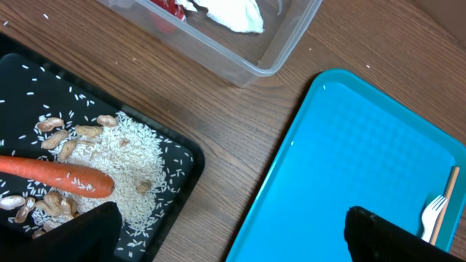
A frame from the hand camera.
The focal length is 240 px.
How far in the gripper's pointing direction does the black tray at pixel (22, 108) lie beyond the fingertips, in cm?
17.9
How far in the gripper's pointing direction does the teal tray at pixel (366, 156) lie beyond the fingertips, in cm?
22.9
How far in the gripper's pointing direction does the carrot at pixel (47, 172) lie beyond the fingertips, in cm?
13.5
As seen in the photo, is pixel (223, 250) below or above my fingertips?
Below
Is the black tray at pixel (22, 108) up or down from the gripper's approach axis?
down
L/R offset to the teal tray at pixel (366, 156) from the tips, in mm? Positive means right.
198
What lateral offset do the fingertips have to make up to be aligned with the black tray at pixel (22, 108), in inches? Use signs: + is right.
-9.5
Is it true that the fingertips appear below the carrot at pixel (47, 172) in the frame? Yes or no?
Yes
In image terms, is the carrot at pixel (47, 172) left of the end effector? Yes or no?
Yes
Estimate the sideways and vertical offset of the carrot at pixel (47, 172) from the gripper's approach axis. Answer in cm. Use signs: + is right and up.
(-19.9, -7.7)
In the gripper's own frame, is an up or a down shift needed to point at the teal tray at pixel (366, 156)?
down
